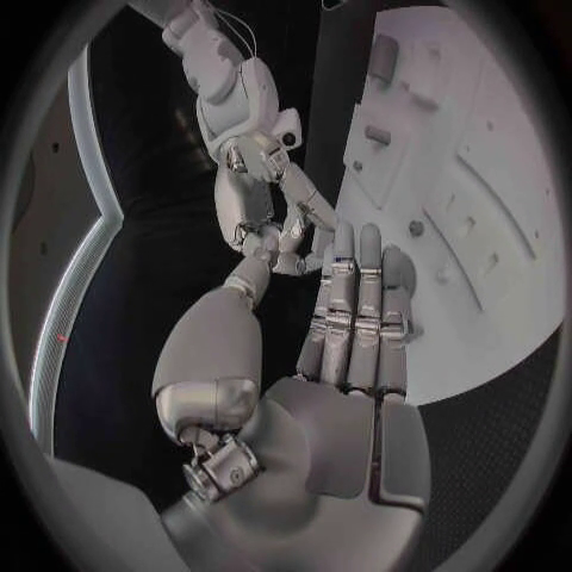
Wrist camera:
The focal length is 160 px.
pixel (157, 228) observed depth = 91.7cm
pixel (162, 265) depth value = 77.1cm
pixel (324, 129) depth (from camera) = 37.4cm
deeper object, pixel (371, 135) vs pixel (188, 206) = Pixel (188, 206)
